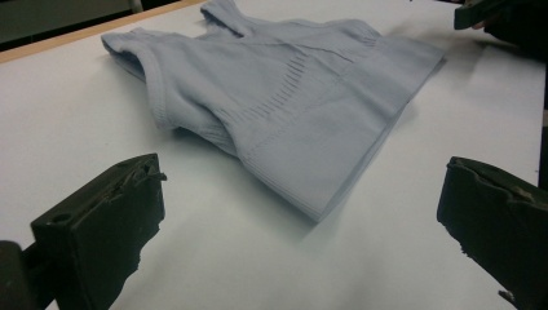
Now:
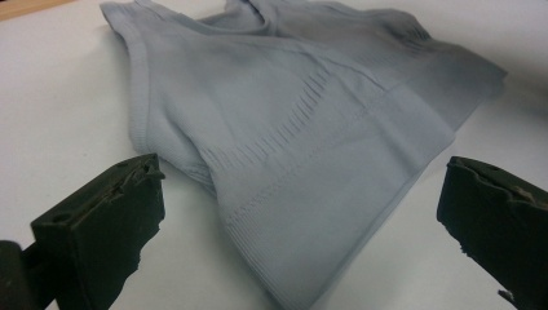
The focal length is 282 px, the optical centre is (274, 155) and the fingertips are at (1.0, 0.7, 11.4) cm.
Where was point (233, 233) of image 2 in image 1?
[252, 164]
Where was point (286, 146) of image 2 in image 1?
[282, 107]
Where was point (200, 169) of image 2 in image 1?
[215, 130]
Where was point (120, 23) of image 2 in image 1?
[124, 43]
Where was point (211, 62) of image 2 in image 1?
[209, 57]
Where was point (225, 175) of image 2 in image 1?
[238, 125]
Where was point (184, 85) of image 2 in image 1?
[190, 72]
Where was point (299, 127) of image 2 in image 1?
[289, 94]
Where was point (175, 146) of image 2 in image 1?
[191, 113]
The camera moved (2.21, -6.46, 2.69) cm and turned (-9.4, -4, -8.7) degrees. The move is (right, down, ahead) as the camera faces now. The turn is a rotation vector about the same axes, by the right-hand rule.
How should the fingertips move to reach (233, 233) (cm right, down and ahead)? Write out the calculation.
In image 1: (252, 164)
Lens distortion: small
Without the rotation = (252, 164) rotated by (9.4, 4, 8.7) degrees = (274, 116)
Shift in y = 116 - 233 = -117 px
Pixels from centre = 116 - 155 = -39 px
Depth = (focal length × move down - pixels from centre × move ahead) / shift = (282 × (-6.46) - (-39) × 2.69) / (-117) = (-1821.72 - (-104.91)) / (-117) = -1716.81 / (-117) = 14.7 cm
Right of the camera = (x - centre x) × depth / focal length = (233 - 274) × 14.7 / 282 = -2.1 cm
Down from the camera = (y - centre y) × depth / focal length = (233 - 155) × 14.7 / 282 = 4.1 cm
From the fingertips = (right, down, depth) - fingertips = (-2.1, 4.1, 14.7) - (1.0, 0.7, 11.4) = (-3.1, 3.4, 3.3) cm
Between the fingers? no
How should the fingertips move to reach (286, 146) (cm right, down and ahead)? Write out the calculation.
In image 1: (282, 107)
Lens distortion: small
Without the rotation = (282, 107) rotated by (9.4, 4, 8.7) degrees = (314, 61)
Shift in y = 61 - 146 = -85 px
Pixels from centre = 61 - 155 = -94 px
Depth = (focal length × move down - pixels from centre × move ahead) / shift = (282 × (-6.46) - (-94) × 2.69) / (-85) = (-1821.72 - (-252.86)) / (-85) = -1568.86 / (-85) = 18.5 cm
Right of the camera = (x - centre x) × depth / focal length = (286 - 274) × 18.5 / 282 = 0.8 cm
Down from the camera = (y - centre y) × depth / focal length = (146 - 155) × 18.5 / 282 = -0.6 cm
From the fingertips = (right, down, depth) - fingertips = (0.8, -0.6, 18.5) - (1.0, 0.7, 11.4) = (-0.2, -1.3, 7.1) cm
Between the fingers? no
